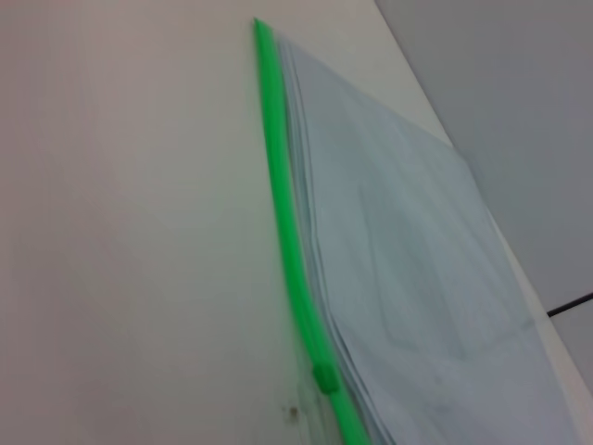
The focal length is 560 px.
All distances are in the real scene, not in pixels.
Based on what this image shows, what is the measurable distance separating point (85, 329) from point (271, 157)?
0.139 metres

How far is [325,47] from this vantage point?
1.320ft

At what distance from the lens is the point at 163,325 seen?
0.627ft

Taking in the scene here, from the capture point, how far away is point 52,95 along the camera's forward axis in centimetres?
21.0

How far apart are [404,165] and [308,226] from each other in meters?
0.143

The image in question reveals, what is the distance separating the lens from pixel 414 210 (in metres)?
0.363

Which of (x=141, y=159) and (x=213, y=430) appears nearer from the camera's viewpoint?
(x=213, y=430)

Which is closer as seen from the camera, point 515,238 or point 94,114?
point 94,114

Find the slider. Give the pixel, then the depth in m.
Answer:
(324, 376), 0.230 m

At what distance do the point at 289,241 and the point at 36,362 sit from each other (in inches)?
4.89

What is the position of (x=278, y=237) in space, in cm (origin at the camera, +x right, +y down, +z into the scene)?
(-1.1, 0.6, 25.6)

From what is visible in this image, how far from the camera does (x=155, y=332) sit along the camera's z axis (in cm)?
18.8

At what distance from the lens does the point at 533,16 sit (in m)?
0.457

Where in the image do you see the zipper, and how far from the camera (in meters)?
(288, 223), 0.263 meters

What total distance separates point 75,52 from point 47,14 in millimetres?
19

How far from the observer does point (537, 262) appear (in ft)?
1.488

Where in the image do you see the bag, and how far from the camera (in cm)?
[417,279], 32.1 cm

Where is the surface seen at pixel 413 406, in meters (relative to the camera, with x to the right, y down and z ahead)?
(0.051, 0.084, 0.261)

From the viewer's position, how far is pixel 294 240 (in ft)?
0.851

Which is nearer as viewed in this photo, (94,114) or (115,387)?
(115,387)
